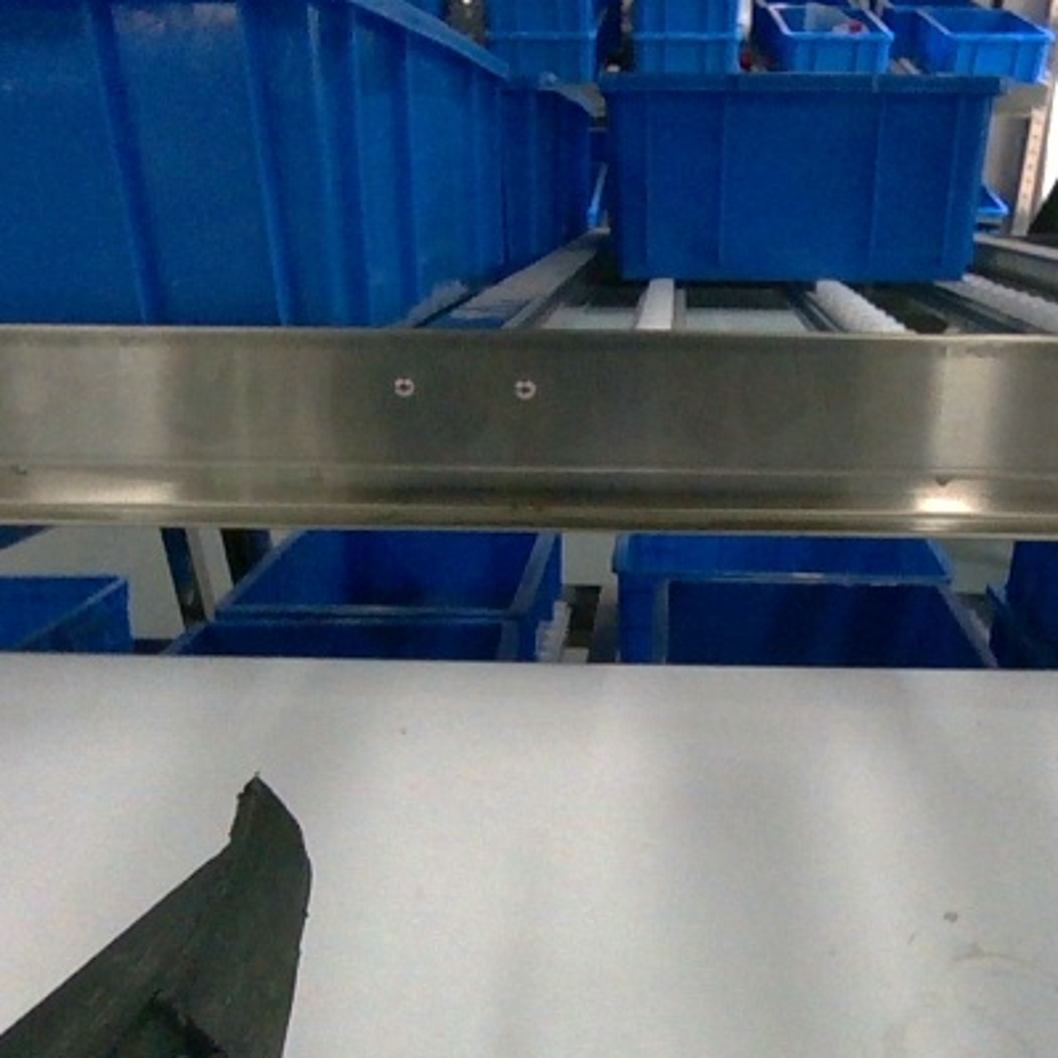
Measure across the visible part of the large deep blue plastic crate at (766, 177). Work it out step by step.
Real size ≈ 31.6 cm
Edges: (613, 177), (979, 177)
Apparent size = 979 − 613 = 366 px
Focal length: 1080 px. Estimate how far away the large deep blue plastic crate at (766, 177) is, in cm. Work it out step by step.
Depth = focal length × real size / apparent size = 1080 × 31.6 / 366 = 93.2 cm
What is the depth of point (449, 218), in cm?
69.6
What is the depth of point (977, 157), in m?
0.919
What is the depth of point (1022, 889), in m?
0.452
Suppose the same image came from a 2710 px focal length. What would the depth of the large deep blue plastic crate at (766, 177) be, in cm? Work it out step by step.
Depth = focal length × real size / apparent size = 2710 × 31.6 / 366 = 234.0 cm
